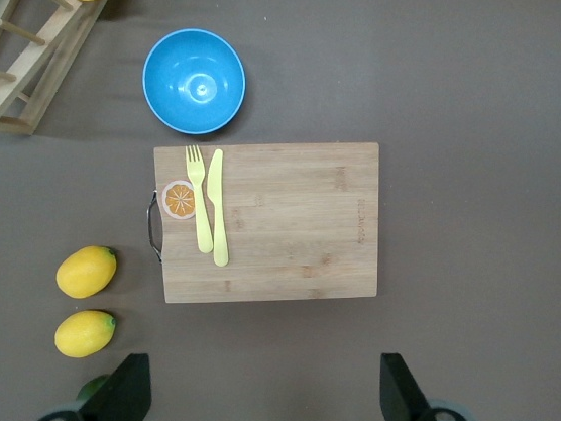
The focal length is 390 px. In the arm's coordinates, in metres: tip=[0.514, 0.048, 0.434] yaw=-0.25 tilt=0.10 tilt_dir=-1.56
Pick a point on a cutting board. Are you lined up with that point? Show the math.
Cutting board: at (268, 221)
Going straight down, the gripper lands at: (276, 204)
Gap right in the picture: about -0.012 m
Gap up in the picture: about -0.026 m
Picture right, in the arm's axes = (cos(yaw), sin(yaw)) = (cos(-0.25), sin(-0.25)) = (0.969, -0.247)
Picture up, in the arm's axes = (-sin(yaw), cos(yaw)) = (0.247, 0.969)
Move = gap right * picture right + gap up * picture up = -0.012 * (0.969, -0.247) + (-0.026) * (0.247, 0.969) = (-0.018, -0.022) m
New position = tip + move = (0.514, 0.048) + (-0.018, -0.022) = (0.496, 0.026) m
Distance to move = sqrt((-0.018)^2 + (-0.022)^2) = 0.028 m
Lined up (within 0.02 m)? 0.028 >= 0.02, so no
